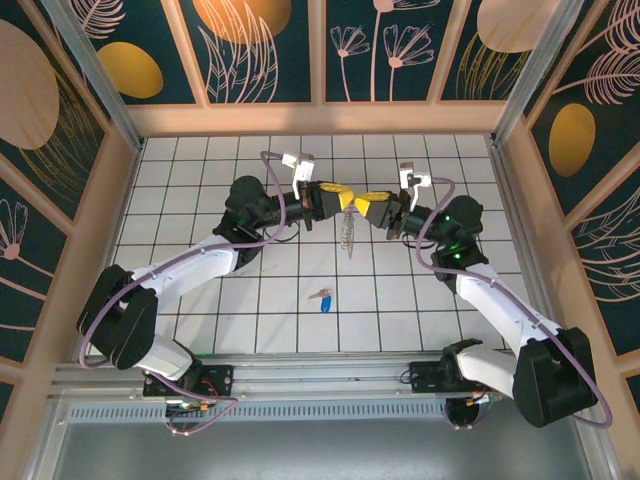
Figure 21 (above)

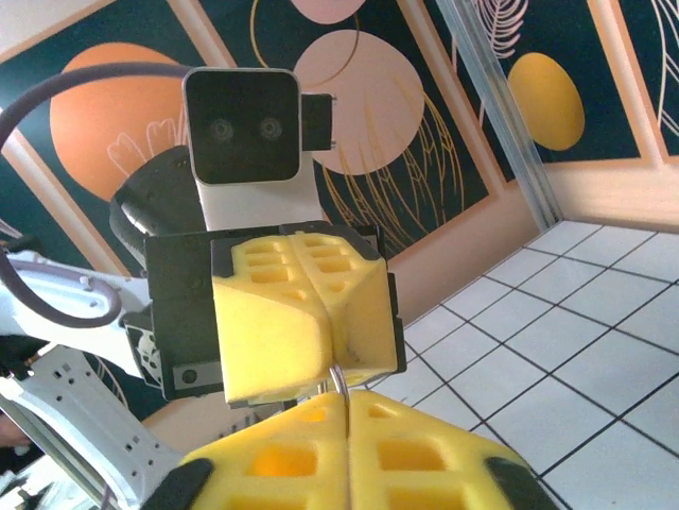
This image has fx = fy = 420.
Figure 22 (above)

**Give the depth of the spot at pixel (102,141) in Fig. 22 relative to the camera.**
684mm

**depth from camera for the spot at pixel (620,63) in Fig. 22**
562mm

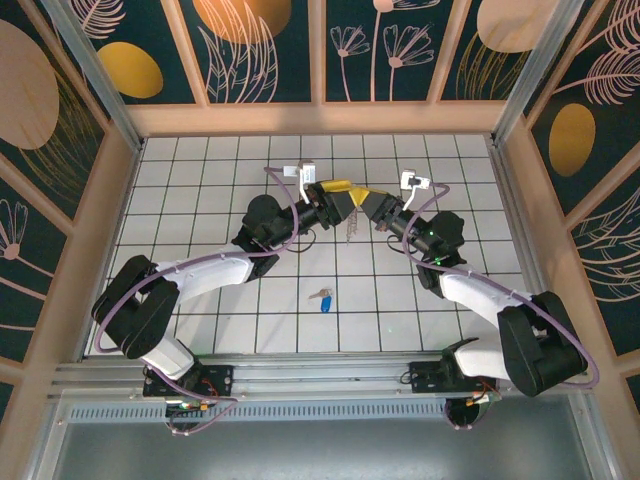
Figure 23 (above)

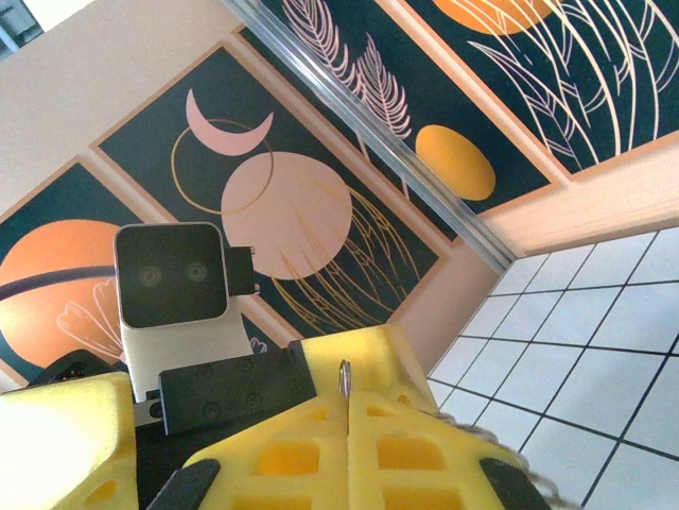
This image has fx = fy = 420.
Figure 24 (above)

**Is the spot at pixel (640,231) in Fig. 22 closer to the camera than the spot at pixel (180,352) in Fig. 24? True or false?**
false

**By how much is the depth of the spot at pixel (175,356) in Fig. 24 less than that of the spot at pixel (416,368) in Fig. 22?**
493mm

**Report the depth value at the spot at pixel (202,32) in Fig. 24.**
811mm

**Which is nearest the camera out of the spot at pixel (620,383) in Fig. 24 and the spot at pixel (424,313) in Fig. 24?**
the spot at pixel (620,383) in Fig. 24

